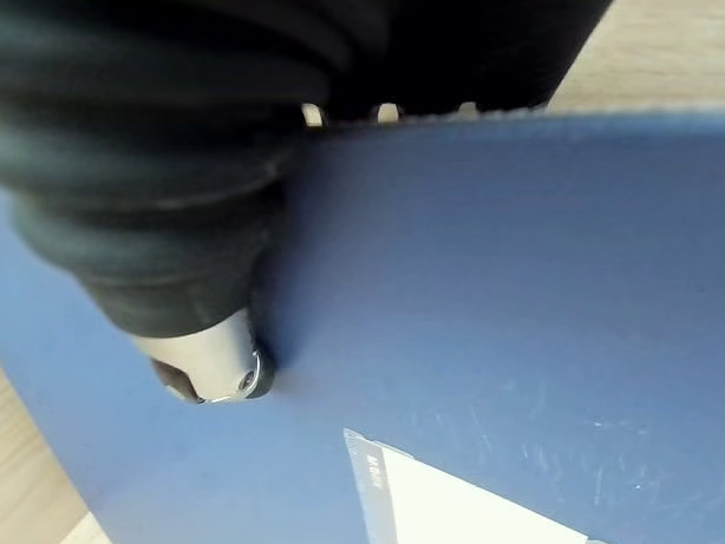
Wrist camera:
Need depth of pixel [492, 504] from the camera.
around 3.9 in
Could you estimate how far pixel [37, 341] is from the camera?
around 5.9 in
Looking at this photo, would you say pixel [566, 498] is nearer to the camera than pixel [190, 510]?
yes
